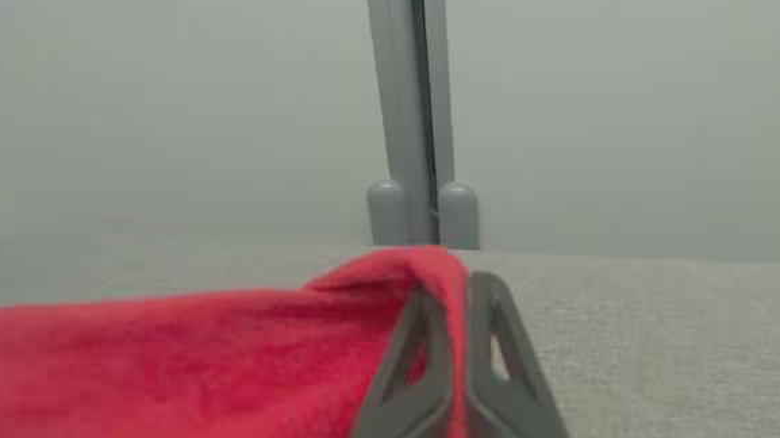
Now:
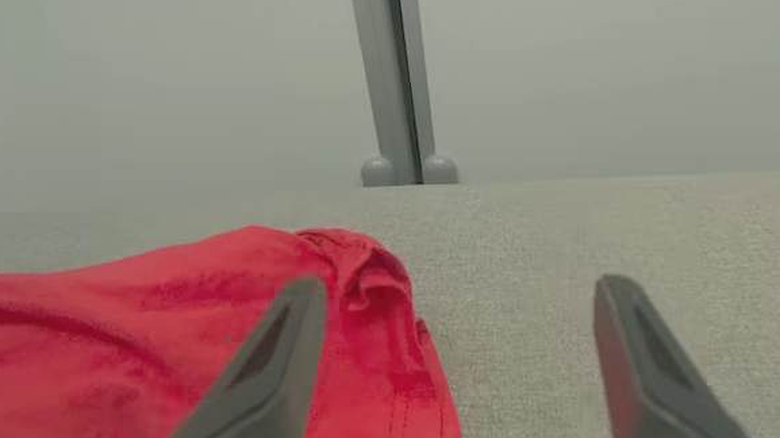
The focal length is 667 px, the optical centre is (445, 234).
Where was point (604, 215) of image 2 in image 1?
[681, 346]
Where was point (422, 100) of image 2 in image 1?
[442, 118]
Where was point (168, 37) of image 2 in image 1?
[150, 25]
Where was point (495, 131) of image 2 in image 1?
[526, 160]
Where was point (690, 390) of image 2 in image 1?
on the gripper
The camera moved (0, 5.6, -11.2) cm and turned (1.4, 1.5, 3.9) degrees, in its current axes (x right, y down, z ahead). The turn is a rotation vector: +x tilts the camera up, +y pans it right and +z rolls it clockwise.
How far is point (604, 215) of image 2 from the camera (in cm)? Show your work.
Match in image 1: (681, 346)
Lens distortion: small
Without the rotation = (681, 346) rotated by (-1.4, -1.5, -3.9) degrees = (670, 346)
Parallax in y = 346 - 215 = 131 px
Pixels from centre = 346 - 234 = 112 px
Depth = (focal length × move down - pixels from centre × move ahead) / parallax = (667 × 5.6 - 112 × (-11.2)) / 131 = (3735.2 - (-1254.4)) / 131 = 4989.6 / 131 = 38.1 cm
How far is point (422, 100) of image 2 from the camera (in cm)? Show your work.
Match in image 1: (442, 118)
Lens distortion: small
Without the rotation = (442, 118) rotated by (-1.4, -1.5, -3.9) degrees = (417, 136)
Parallax in y = 136 - 100 = 36 px
Pixels from centre = 136 - 234 = -98 px
Depth = (focal length × move down - pixels from centre × move ahead) / parallax = (667 × 5.6 - (-98) × (-11.2)) / 36 = (3735.2 - 1097.6) / 36 = 2637.6 / 36 = 73.3 cm
